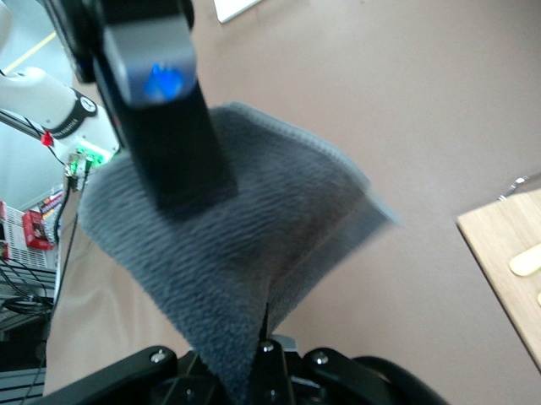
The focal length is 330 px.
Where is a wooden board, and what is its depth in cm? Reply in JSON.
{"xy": [499, 231], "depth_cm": 42.9}
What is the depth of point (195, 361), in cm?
11.1
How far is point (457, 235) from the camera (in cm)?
45.9
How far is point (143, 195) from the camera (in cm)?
11.2
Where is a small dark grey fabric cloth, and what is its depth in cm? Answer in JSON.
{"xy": [211, 266], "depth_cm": 11.3}
